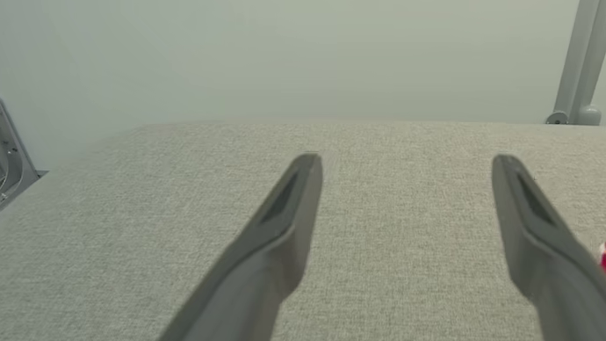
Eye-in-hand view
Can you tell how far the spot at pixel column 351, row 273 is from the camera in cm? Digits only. 24.7
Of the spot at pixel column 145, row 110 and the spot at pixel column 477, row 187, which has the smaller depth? spot at pixel column 477, row 187
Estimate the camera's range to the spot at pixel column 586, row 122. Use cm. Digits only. 65.3
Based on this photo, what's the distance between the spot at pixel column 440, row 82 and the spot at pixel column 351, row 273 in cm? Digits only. 50.4
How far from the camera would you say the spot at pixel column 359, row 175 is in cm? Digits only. 32.4
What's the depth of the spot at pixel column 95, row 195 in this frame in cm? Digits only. 35.9
